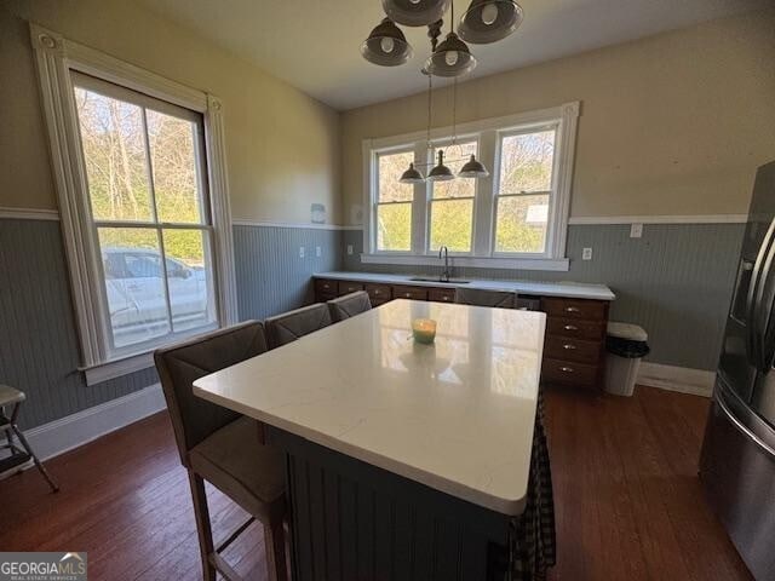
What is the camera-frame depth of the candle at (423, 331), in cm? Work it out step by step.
Opposite edges: (424, 318), (424, 344)
True size parallel to the image plane ≈ 10.6 cm
Apparent size = 344 − 318 = 26 px
Focal length ≈ 320 px
Depth = focal length × true size / apparent size = 320 × 10.6 / 26 = 130.5 cm
